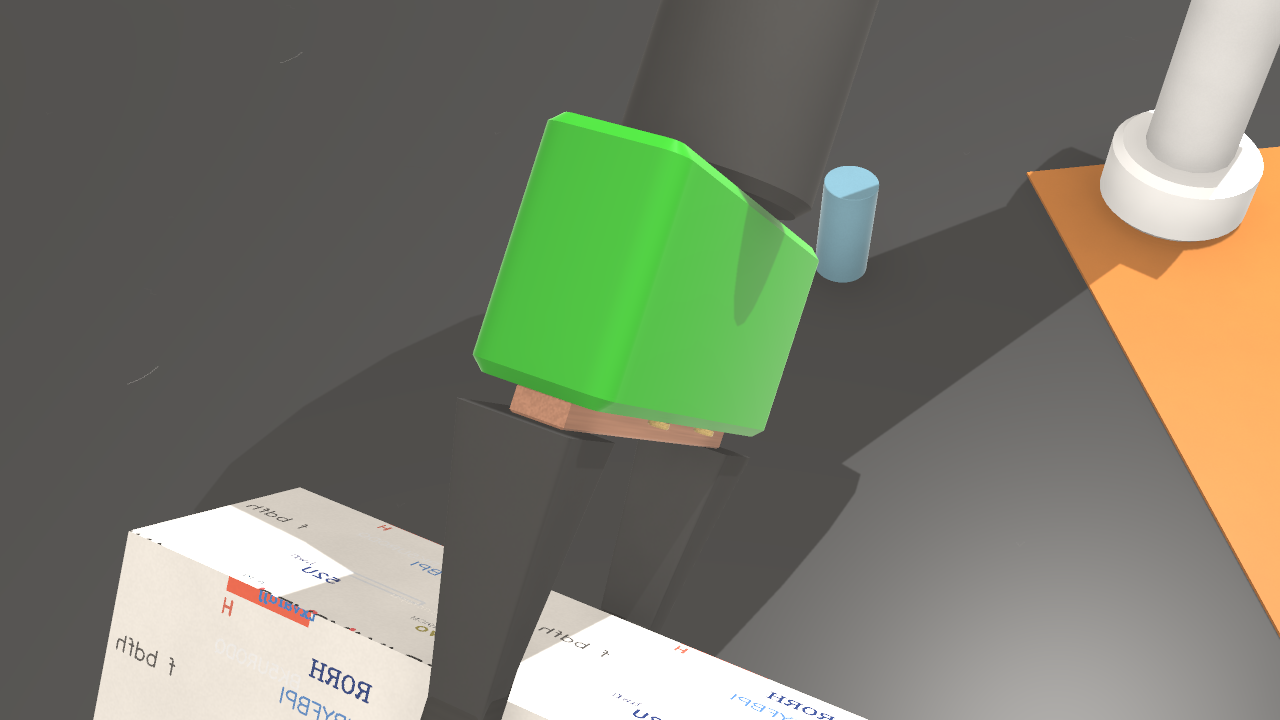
**Question:** From the camera, how far is the cylinder at (846, 223)?
**Answer:** 0.621 metres

**Question:** In terms of depth, which comes first from the camera: the spot at (1220, 77) or the spot at (688, 321)?
**Answer:** The spot at (688, 321)

**Question:** distance camera the spot at (1129, 68)
**Answer:** 0.772 metres

**Question:** Let me know the depth of the spot at (589, 228).
**Answer:** 0.253 metres

